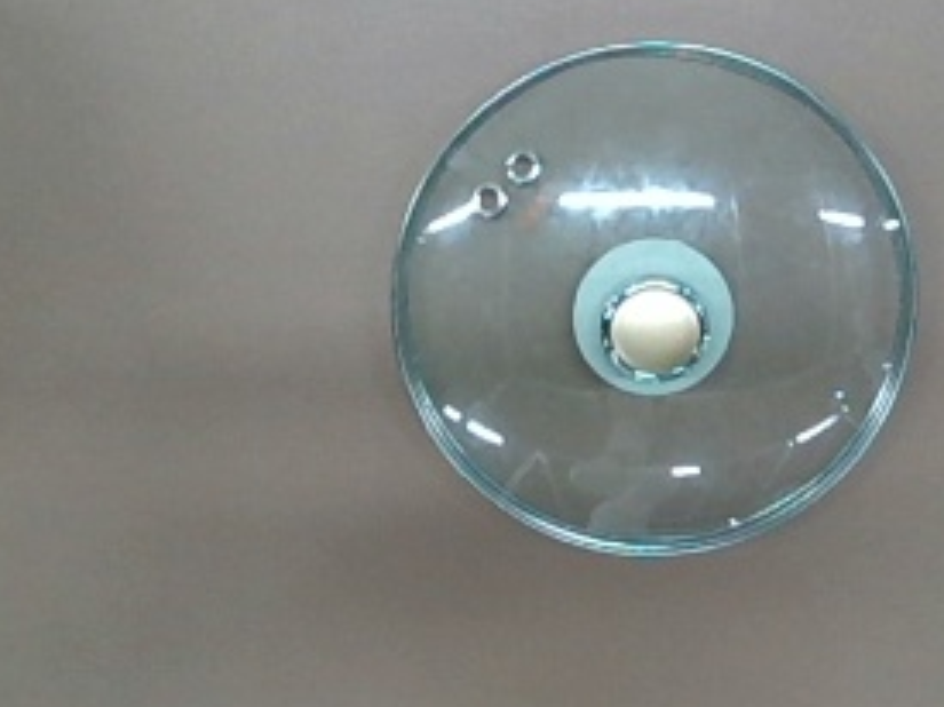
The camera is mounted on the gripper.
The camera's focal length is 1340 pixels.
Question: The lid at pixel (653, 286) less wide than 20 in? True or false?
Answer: true

